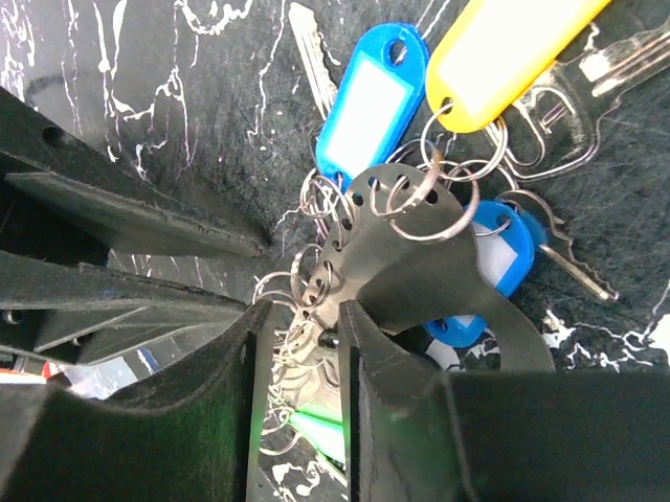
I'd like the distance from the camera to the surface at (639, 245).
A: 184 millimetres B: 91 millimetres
B: 91 millimetres
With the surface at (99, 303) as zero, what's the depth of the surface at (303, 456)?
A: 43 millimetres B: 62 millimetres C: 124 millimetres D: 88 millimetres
D: 88 millimetres
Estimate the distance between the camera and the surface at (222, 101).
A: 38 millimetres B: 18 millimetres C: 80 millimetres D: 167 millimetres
D: 167 millimetres
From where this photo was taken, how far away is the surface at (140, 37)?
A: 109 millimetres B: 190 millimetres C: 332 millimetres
B: 190 millimetres
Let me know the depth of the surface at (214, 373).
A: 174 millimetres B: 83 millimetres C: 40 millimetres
B: 83 millimetres
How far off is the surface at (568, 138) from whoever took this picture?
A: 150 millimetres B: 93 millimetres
B: 93 millimetres
